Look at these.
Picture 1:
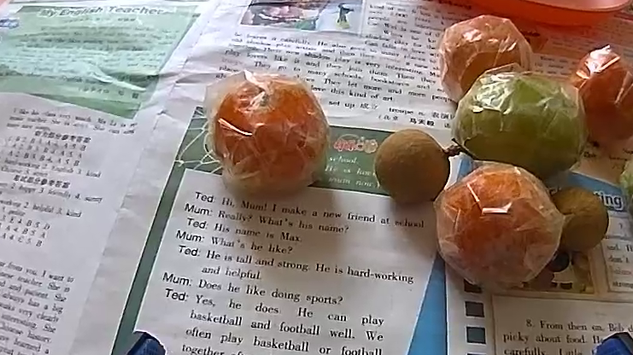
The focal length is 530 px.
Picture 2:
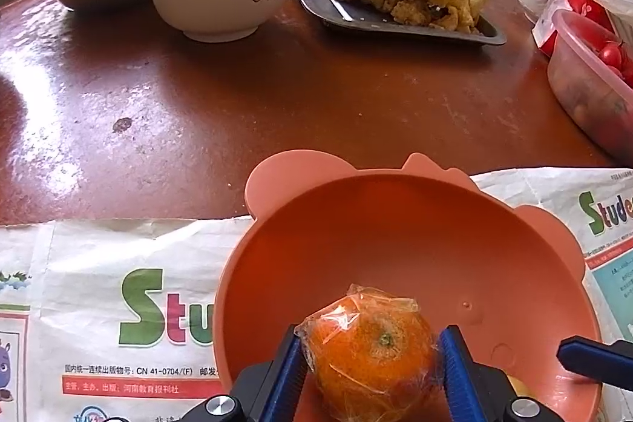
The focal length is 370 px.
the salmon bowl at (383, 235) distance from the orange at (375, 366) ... 74mm
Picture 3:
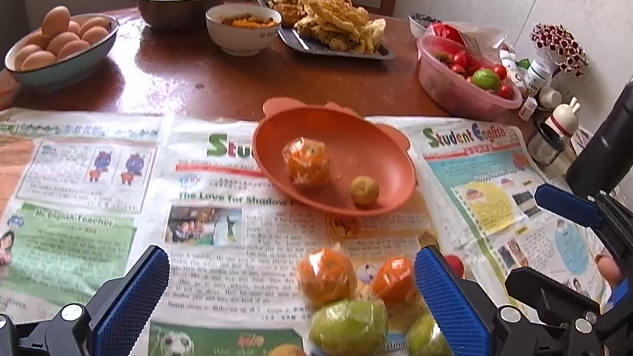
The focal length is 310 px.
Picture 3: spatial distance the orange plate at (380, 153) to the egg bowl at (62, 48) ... 417mm
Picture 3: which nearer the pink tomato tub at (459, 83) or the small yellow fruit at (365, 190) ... the small yellow fruit
